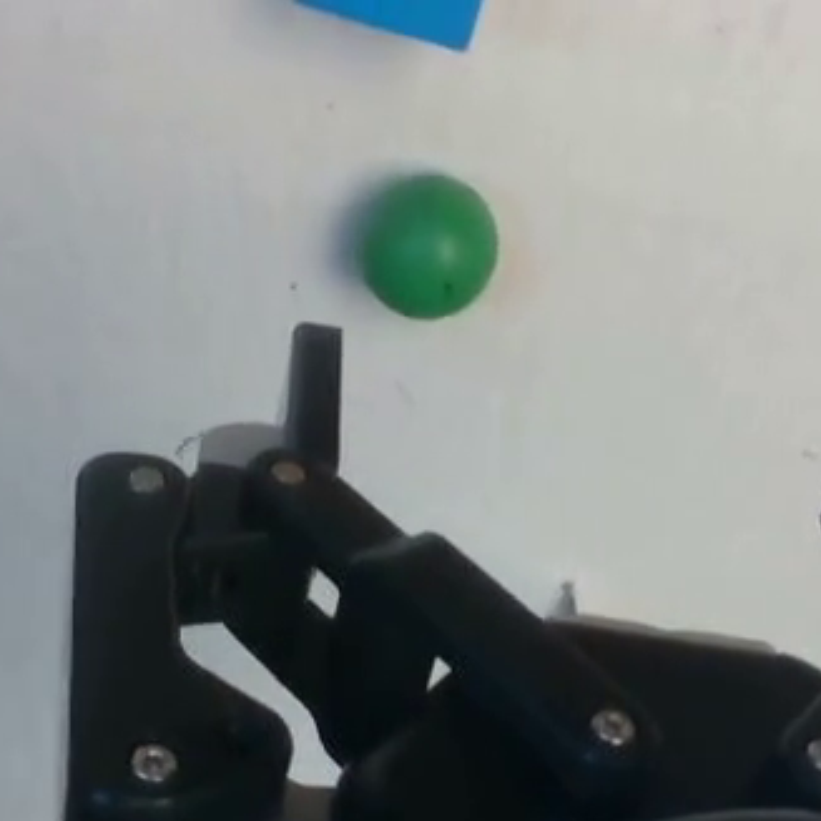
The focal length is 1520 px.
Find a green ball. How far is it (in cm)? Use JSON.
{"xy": [430, 247], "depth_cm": 46.5}
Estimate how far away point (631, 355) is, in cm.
53.4
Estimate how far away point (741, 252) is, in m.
0.511
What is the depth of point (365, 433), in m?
0.550
